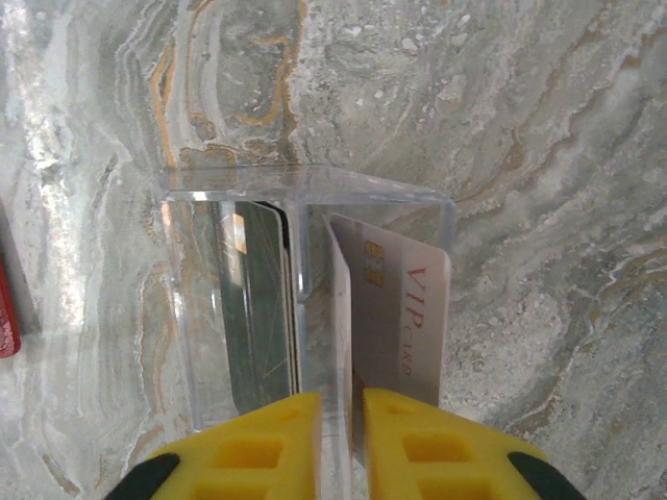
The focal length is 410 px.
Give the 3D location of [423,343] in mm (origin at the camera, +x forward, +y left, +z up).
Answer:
(91, -20, -21)

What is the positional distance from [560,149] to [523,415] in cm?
11.6

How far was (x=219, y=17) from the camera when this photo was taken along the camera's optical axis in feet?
0.418

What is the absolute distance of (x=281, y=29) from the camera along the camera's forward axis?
0.130 metres

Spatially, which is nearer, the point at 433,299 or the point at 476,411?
the point at 433,299

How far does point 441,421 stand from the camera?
0.072 metres

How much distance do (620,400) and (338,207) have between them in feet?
0.521

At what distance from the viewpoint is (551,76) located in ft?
0.462

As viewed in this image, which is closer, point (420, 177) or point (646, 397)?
point (420, 177)

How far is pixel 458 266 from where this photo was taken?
159 mm

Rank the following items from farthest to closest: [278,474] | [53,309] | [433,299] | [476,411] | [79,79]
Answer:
1. [476,411]
2. [53,309]
3. [79,79]
4. [433,299]
5. [278,474]

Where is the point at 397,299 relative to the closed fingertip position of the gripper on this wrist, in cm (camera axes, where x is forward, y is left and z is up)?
(0.5, -1.4, 2.4)

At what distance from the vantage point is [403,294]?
9.6 cm

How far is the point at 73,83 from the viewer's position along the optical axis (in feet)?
0.426

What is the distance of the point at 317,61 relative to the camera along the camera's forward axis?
13.4 cm

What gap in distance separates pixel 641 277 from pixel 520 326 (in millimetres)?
54

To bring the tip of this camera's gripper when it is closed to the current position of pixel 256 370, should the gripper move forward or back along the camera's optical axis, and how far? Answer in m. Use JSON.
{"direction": "forward", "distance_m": 0.058}

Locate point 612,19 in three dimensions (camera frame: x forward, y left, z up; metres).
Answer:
(0.137, -0.094, 0.079)

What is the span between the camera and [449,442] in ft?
0.232

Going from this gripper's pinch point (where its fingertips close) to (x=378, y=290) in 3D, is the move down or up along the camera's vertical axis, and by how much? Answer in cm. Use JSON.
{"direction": "up", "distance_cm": 2.5}

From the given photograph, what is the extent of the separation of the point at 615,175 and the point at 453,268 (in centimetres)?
7.0

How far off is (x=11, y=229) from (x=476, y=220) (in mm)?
167

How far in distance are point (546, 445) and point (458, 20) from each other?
0.608 feet

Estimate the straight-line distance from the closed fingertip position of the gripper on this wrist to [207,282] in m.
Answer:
0.080

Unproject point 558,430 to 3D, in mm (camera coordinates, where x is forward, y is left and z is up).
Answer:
(186, -103, -83)

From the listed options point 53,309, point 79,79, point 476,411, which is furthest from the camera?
point 476,411

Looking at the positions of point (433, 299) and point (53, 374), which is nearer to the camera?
point (433, 299)
